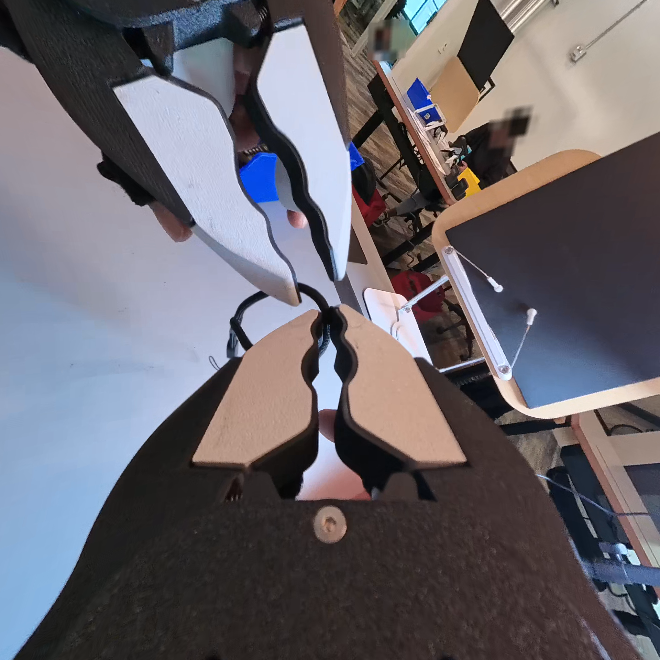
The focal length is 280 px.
How much farther pixel (620,51) is than pixel (567,292) from the camera: 269.8 cm.
How much farther pixel (568,62) is than pixel (74,86) from the camera: 326.8 cm.
How much farther pixel (75,130) is than pixel (322,605) from the camera: 23.5 cm.
Measured from the camera, pixel (511,608) is 4.0 cm away.
Pixel (74,86) and pixel (568,62) are 542.6 cm apart.
